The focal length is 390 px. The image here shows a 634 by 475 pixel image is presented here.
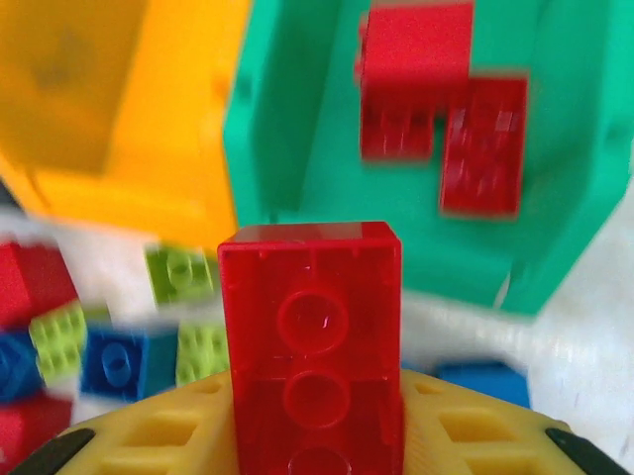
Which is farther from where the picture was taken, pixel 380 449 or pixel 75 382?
pixel 75 382

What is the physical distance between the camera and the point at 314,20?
0.165 metres

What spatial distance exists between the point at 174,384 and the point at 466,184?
0.537 feet

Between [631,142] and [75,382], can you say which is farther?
[75,382]

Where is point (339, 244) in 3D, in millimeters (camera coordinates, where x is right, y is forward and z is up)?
(4, 69, -1)

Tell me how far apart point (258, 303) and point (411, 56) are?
11.8 cm

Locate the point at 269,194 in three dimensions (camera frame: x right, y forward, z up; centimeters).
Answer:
(-1.9, 15.4, 1.9)

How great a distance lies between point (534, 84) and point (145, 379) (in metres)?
0.215

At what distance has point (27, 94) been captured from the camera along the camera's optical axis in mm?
175

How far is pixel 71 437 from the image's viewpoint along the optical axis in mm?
61

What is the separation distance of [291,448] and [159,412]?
0.027 meters

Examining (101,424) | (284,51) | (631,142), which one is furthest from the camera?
(284,51)

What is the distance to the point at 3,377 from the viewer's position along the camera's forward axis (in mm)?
202

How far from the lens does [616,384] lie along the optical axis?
168mm

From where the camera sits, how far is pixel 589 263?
0.175 meters

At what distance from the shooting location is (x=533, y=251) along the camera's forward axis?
0.139 metres

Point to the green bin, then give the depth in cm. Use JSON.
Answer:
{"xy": [288, 148], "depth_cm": 16.6}

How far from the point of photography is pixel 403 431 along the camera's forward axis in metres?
0.074
